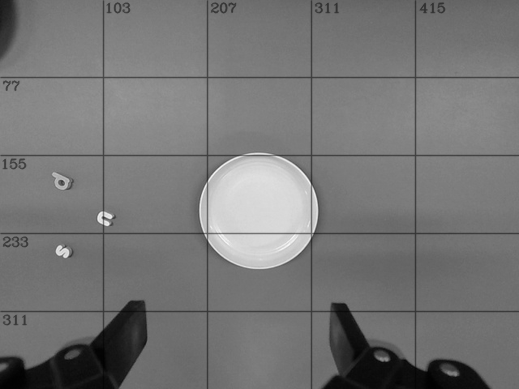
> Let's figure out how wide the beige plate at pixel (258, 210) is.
20.2cm
